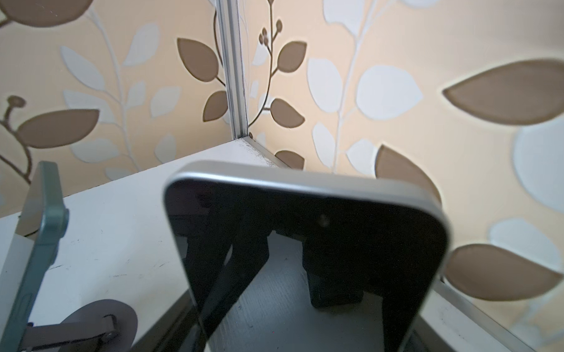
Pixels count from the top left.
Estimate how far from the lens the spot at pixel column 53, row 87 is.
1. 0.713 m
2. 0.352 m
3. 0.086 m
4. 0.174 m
2
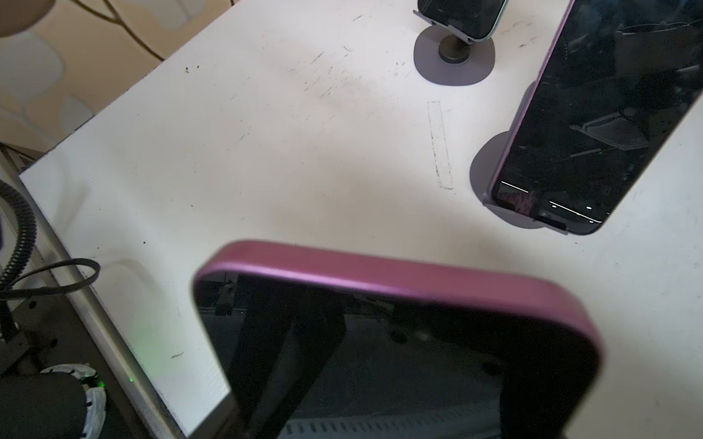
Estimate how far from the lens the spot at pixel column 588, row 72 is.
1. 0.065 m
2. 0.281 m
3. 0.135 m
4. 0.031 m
3
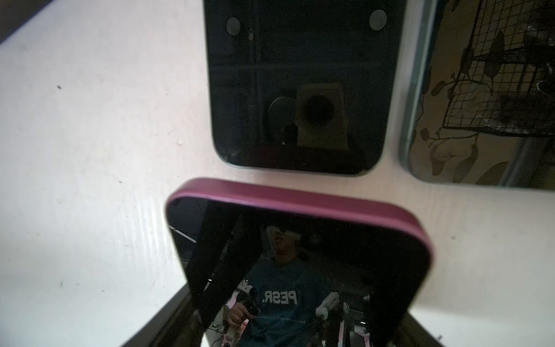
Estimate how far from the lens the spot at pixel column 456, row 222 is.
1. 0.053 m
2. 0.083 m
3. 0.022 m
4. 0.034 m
2
